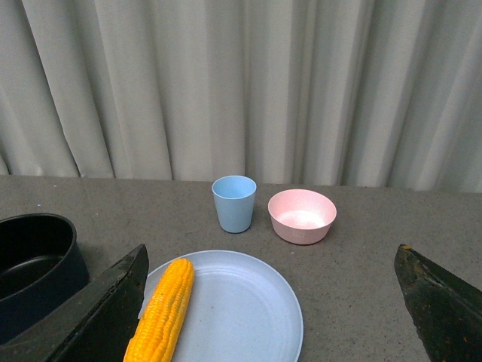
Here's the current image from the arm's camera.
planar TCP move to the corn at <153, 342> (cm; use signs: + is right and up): (-9.9, -22.4)
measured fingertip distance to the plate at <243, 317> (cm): 32.3
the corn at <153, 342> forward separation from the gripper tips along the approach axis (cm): 10.7
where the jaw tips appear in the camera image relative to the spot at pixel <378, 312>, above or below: above
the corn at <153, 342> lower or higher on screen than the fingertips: lower
